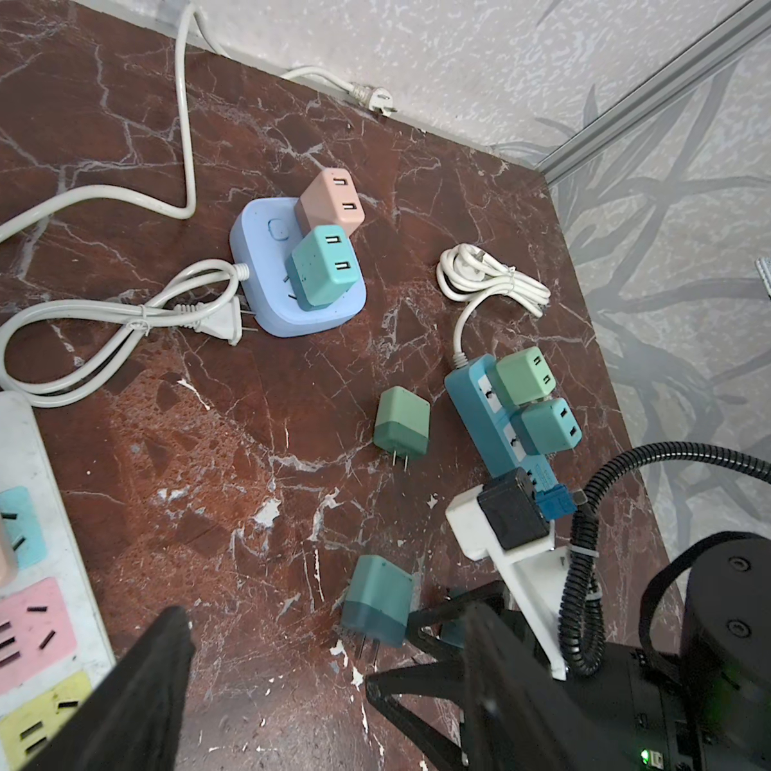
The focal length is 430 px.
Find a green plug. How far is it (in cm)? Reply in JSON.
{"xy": [379, 590], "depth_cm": 29.8}
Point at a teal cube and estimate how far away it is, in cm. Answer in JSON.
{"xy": [324, 268], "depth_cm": 28.7}
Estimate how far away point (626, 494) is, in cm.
56.5
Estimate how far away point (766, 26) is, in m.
0.505
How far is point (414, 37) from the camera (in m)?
0.457
